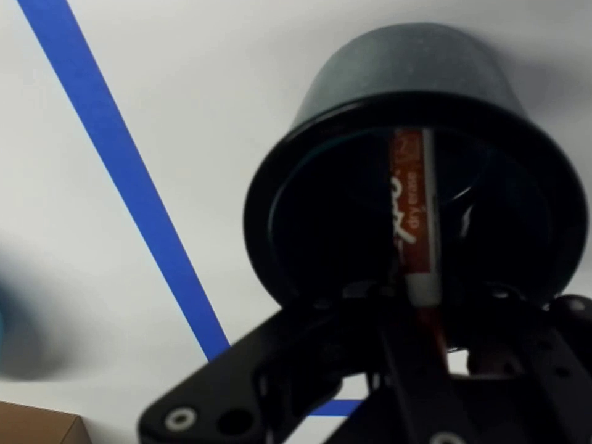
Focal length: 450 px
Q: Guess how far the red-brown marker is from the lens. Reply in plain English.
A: Maybe 14.7cm.
